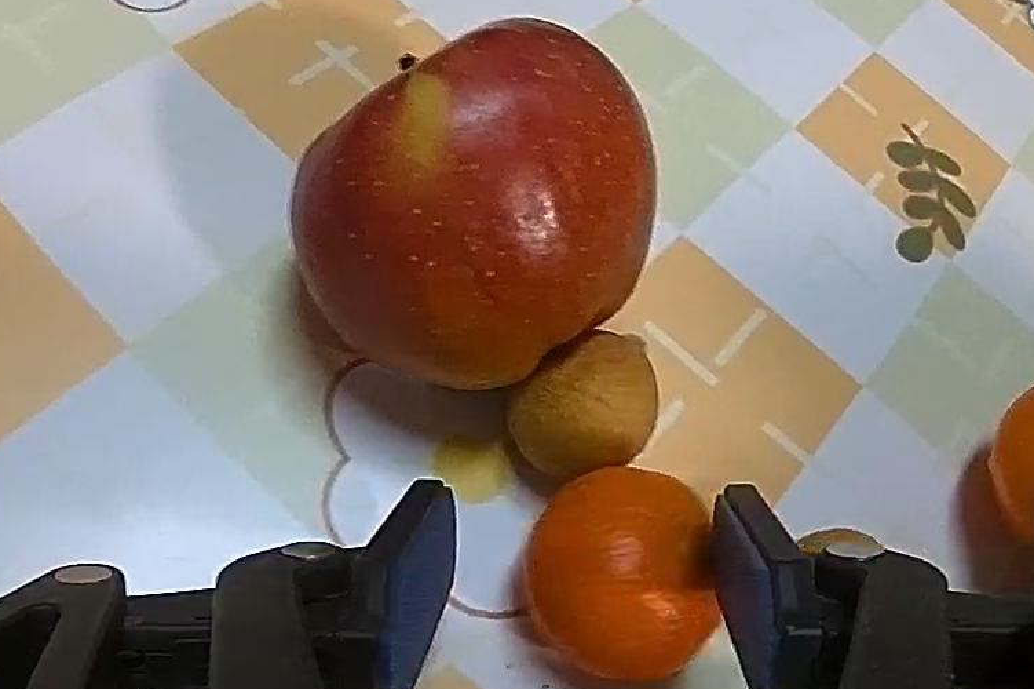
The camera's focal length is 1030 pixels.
[request] The small brown fruit at x=587, y=411 is how far from the camera (inches)? Round it. Return JSON.
[reply] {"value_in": 7}
[request] I need the width of the small brown fruit at x=587, y=411. Report lengths in inches. Round it. Return JSON.
[reply] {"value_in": 1}
[request] Estimate the red apple's real width, not how big it looks in the image. Report lengths in inches. Round it. Return JSON.
[reply] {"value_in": 3}
